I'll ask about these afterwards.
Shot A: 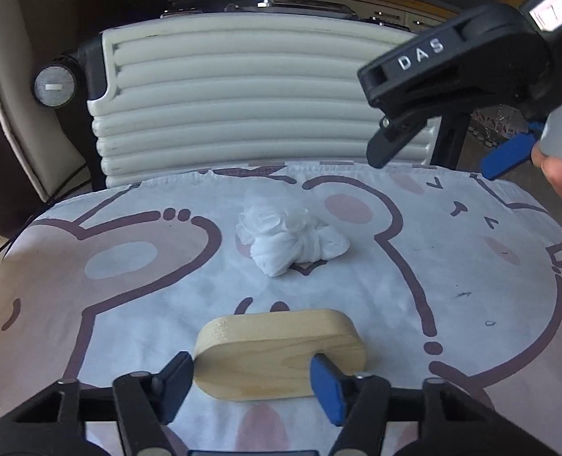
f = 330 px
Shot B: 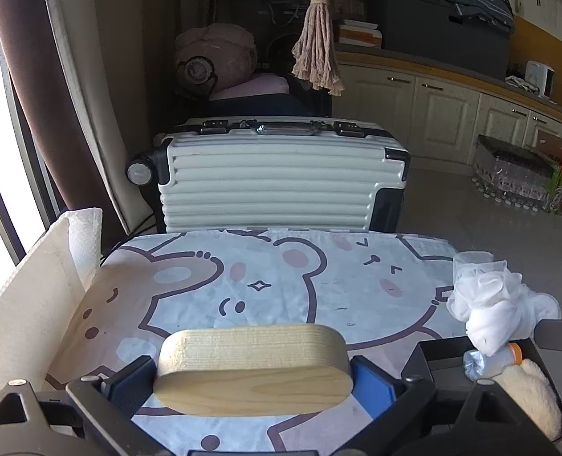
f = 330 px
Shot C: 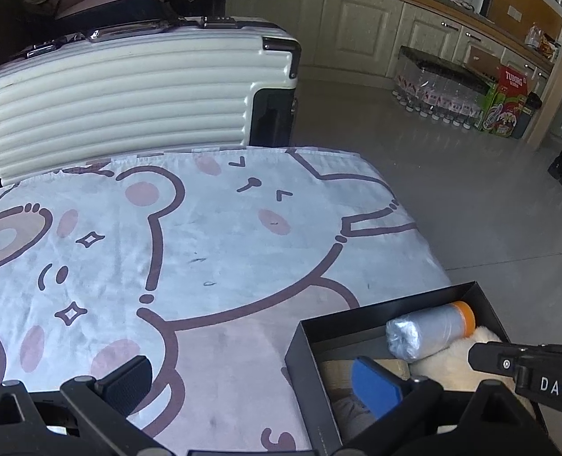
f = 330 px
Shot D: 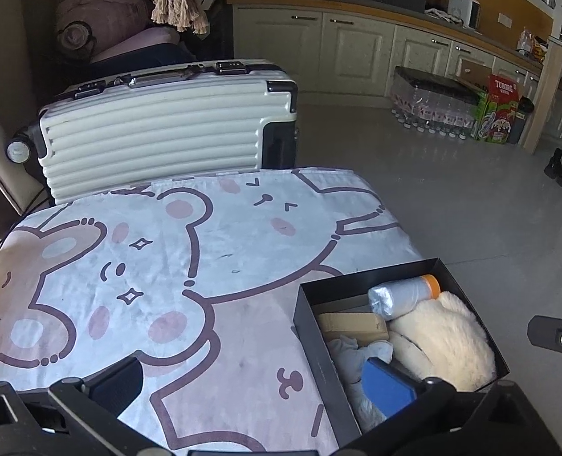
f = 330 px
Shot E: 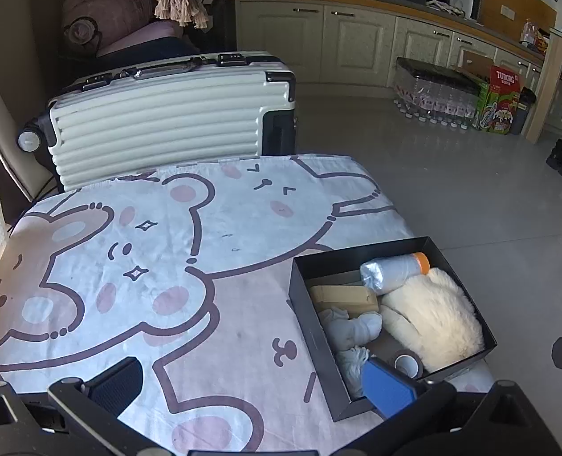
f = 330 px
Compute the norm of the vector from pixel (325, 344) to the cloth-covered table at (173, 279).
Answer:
About 23.1 cm.
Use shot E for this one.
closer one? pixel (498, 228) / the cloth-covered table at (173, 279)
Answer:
The cloth-covered table at (173, 279).
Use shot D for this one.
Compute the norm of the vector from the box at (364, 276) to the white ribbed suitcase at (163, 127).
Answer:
About 40.6 cm.
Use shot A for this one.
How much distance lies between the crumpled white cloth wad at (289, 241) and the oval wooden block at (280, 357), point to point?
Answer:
About 11.2 cm.
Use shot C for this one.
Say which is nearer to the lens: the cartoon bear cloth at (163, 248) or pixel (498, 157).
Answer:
The cartoon bear cloth at (163, 248).
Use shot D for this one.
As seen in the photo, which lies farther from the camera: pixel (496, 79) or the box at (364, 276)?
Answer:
Pixel (496, 79).
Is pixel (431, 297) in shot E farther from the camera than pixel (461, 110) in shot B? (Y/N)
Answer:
N.
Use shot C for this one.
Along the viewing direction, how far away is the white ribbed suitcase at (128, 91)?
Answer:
About 39.1 cm.
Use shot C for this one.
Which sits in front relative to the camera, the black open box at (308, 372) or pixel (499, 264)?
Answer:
The black open box at (308, 372).
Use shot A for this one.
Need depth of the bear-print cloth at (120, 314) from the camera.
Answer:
About 21.1 cm.
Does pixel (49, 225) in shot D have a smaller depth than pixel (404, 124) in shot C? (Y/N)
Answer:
Y.
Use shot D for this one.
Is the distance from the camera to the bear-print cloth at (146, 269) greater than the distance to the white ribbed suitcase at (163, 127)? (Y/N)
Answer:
N.
